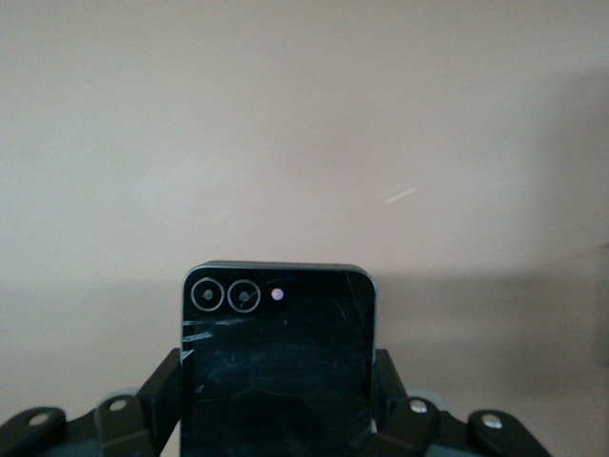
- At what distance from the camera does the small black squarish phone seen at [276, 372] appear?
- 14.1cm, roughly.
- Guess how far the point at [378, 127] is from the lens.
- That's 25.2cm.
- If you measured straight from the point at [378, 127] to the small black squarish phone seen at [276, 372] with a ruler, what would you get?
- approx 17.8cm
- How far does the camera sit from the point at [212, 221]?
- 24.5cm or so.
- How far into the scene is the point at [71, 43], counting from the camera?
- Looks like 24.1cm.
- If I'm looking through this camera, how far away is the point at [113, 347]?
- Roughly 24.0cm.
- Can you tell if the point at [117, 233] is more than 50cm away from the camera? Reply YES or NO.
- NO.
